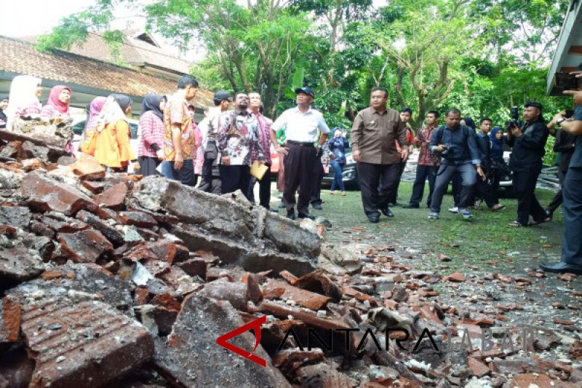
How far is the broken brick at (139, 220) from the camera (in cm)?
365.0
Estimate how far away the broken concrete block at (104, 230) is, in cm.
331.5
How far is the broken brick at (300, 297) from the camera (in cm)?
311.1
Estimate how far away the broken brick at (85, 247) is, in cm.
299.2
